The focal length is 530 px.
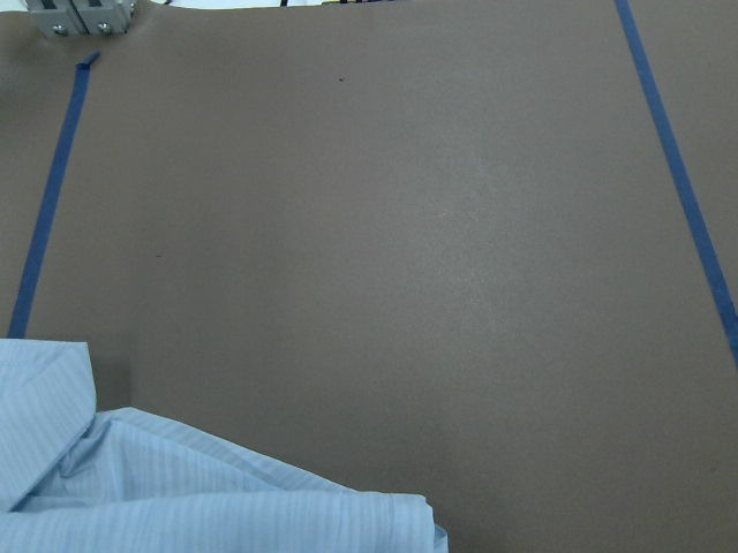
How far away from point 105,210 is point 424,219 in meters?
0.200

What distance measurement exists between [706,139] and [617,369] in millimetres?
180

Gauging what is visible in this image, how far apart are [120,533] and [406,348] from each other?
0.541ft

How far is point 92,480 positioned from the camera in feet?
0.861

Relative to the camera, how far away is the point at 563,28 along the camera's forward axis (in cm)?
40.0

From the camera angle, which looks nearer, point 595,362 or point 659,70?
point 595,362

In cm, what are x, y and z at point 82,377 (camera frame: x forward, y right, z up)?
(28.5, -15.4, -5.5)

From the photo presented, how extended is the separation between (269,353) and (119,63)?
10.00 inches

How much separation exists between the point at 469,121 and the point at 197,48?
20.8 centimetres

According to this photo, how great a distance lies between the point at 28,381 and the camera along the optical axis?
0.285 meters

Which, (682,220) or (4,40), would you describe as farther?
(4,40)

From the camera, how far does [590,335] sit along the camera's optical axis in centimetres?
29.4

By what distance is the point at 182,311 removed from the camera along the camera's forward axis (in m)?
0.304

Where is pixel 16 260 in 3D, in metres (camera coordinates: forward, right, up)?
(0.319, -0.212, 0.008)

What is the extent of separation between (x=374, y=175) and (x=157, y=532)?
0.231m

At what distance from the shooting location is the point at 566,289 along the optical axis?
1.005 feet

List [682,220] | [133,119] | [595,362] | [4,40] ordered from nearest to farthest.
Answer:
[595,362] < [682,220] < [133,119] < [4,40]

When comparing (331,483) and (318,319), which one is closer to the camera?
(331,483)

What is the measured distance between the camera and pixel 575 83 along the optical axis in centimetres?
37.5

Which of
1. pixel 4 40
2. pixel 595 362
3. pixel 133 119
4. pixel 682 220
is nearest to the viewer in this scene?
pixel 595 362

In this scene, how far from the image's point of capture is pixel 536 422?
0.274m

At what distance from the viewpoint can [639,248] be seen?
0.318 meters

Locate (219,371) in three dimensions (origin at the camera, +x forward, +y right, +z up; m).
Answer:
(0.288, -0.081, -0.052)
